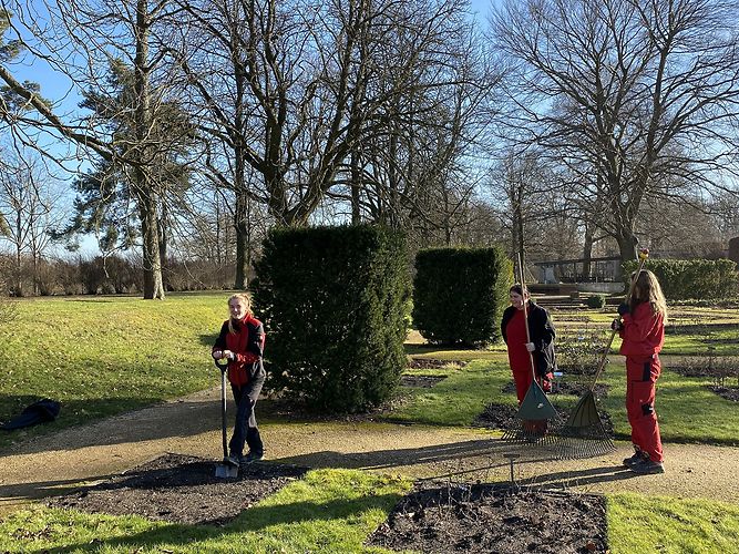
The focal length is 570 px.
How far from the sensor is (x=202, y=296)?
21052 mm

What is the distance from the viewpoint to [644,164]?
2927cm

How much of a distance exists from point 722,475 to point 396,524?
319cm

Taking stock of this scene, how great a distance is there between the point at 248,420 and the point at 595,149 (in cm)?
2882

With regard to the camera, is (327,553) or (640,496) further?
(640,496)

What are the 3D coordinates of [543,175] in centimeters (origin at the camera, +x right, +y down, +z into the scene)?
(949, -553, 3130)

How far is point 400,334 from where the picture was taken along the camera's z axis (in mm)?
8253

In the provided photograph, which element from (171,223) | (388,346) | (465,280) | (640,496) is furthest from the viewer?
(465,280)

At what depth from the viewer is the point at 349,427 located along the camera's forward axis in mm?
7194

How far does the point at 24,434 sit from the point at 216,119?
20.9ft

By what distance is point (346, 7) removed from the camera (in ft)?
40.1

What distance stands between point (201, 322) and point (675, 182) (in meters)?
26.2

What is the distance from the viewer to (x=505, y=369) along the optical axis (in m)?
11.0

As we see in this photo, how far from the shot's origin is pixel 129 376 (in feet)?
33.1

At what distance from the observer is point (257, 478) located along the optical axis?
16.9ft

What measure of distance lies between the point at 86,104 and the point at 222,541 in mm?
5798

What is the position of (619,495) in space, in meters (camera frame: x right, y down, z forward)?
(2.00, 1.75, 4.59)

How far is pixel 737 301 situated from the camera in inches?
1090

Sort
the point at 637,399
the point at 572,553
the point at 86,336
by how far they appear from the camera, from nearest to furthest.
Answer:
the point at 572,553
the point at 637,399
the point at 86,336

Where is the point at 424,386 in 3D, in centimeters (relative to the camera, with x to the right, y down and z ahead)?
(93, 184, 963)

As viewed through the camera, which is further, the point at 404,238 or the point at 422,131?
the point at 422,131

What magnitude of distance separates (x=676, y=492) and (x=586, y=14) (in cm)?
3173

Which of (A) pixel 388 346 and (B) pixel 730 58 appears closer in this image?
(A) pixel 388 346
